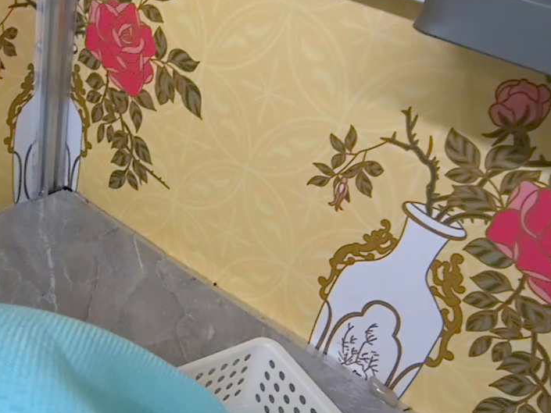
point (273, 186) depth - 65 centimeters
real distance point (273, 186) to point (538, 349) - 31 centimeters
distance between point (28, 392) and point (532, 222) - 54 centimeters
